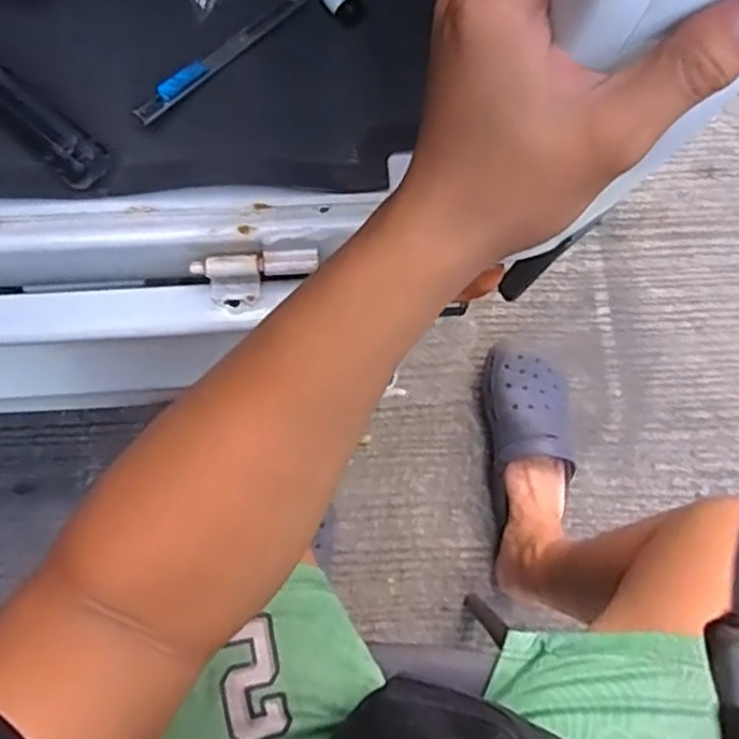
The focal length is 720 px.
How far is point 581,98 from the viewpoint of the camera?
0.219 m

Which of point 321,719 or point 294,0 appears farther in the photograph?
point 321,719

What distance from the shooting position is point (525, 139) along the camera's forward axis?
0.222 metres

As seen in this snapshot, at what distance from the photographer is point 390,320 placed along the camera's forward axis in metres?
0.278

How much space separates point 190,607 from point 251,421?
82mm

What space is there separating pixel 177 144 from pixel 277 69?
2.85 inches

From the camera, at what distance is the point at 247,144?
1.214ft

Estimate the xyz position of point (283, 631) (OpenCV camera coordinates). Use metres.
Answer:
(-0.068, 0.186, 0.570)

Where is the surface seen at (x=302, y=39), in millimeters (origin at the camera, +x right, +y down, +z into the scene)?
(-39, -189, 384)

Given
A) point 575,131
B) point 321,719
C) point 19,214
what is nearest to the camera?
point 575,131

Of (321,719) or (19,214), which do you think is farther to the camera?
(321,719)

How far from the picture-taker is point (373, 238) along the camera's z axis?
0.276 meters

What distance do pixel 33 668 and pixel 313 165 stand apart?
259 mm

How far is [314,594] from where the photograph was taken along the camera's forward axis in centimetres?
60.9

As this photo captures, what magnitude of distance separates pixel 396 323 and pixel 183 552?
129 millimetres

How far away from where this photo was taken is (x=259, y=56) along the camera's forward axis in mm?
375

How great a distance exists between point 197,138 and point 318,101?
2.82 inches

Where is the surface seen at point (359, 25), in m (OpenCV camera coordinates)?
(-0.007, -0.200, 0.391)

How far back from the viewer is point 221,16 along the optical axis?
1.212ft

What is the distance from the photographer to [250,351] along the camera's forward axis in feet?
0.996

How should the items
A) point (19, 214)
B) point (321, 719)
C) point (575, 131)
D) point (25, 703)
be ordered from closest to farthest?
point (575, 131)
point (25, 703)
point (19, 214)
point (321, 719)

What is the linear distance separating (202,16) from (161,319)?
0.567 feet
